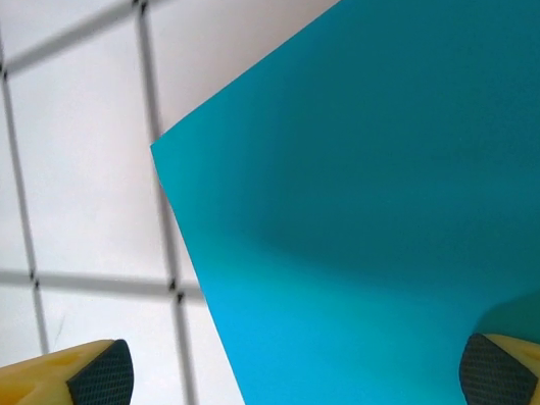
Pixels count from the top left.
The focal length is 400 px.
Input: Is point (235, 336) at a shallower depth than point (43, 48)?
1: No
2: Yes
Output: 2
Input: Is point (405, 396) at a shallower depth than point (152, 341)?
1: No
2: Yes
Output: 2
Input: Is point (423, 127) at a shallower depth than point (516, 392)?
1: Yes
2: No
Output: 2
